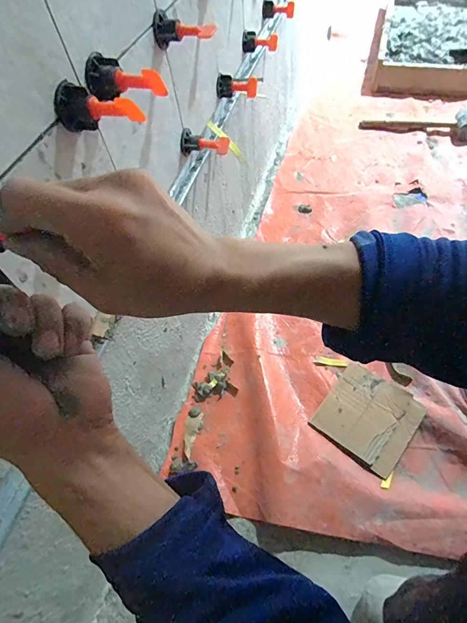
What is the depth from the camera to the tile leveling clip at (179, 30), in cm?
37.1
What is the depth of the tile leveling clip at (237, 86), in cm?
55.2
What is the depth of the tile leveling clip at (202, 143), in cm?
47.0
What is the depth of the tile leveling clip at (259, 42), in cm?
63.0
